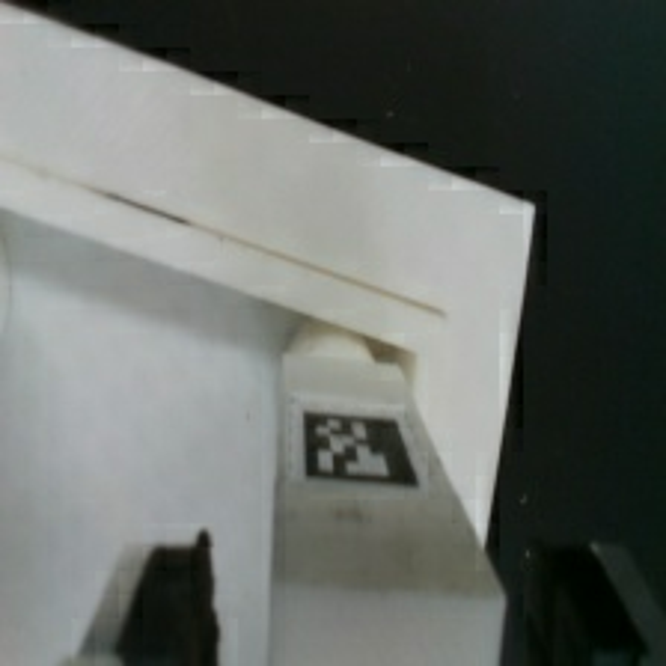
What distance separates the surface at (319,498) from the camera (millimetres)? 77 millimetres.
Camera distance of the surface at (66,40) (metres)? 0.112 metres.
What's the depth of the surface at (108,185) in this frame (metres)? 0.117 metres.
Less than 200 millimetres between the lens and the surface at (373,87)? Yes.
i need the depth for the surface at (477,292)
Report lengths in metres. 0.128 metres.
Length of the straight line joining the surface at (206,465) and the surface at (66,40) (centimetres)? 7.9 centimetres.
